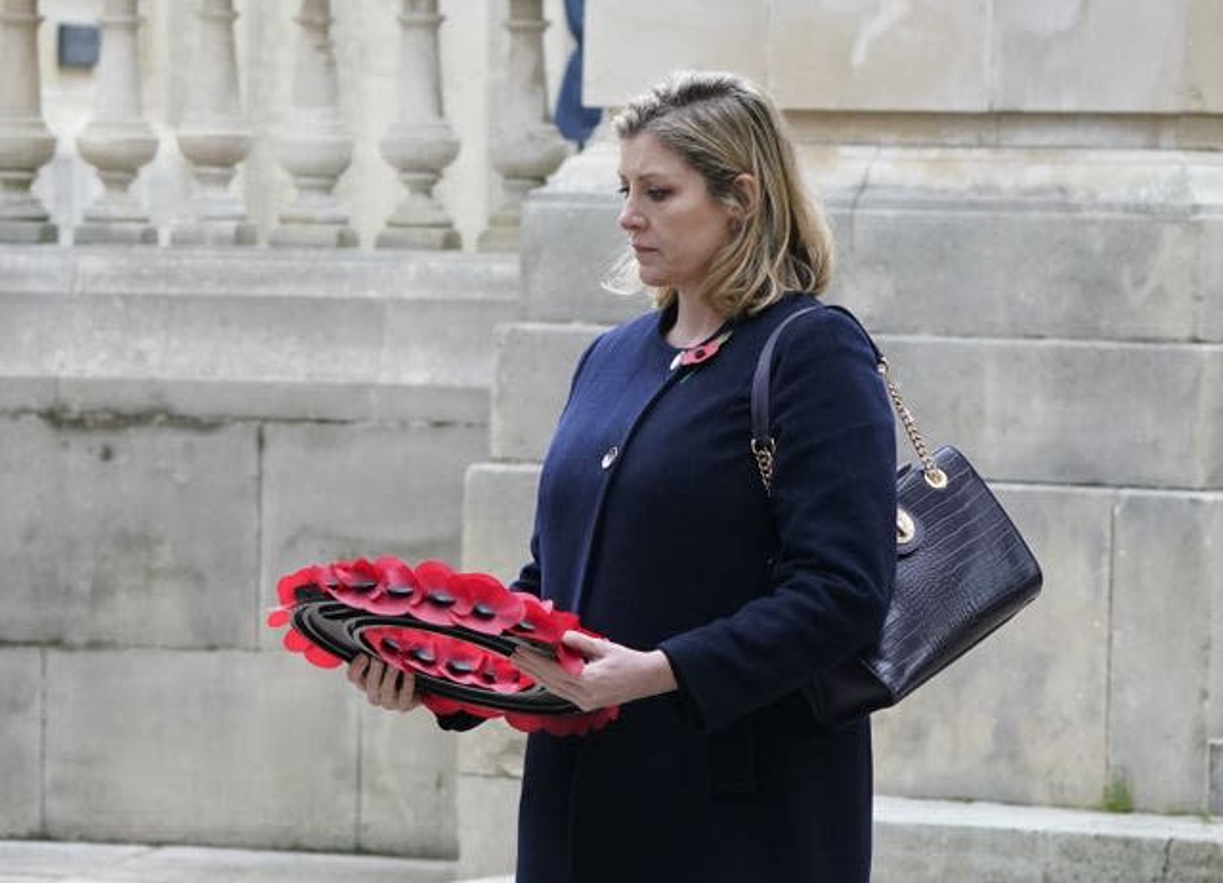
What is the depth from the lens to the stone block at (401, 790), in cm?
1381.6
